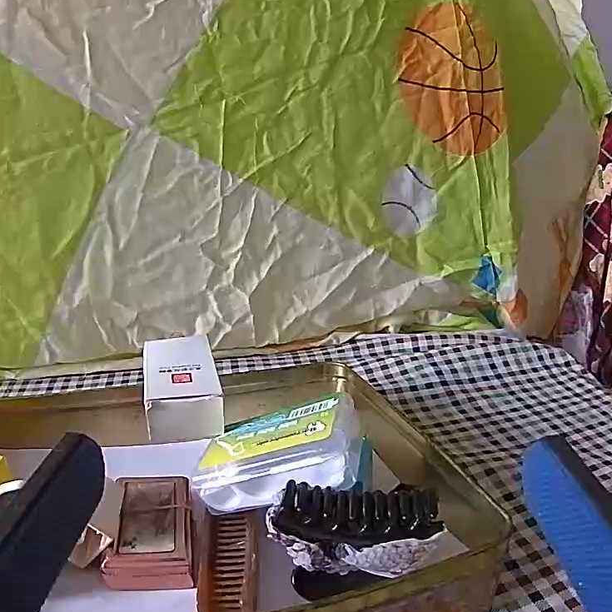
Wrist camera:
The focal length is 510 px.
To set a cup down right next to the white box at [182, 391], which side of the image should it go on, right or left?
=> left
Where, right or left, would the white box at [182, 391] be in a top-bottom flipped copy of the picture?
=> left
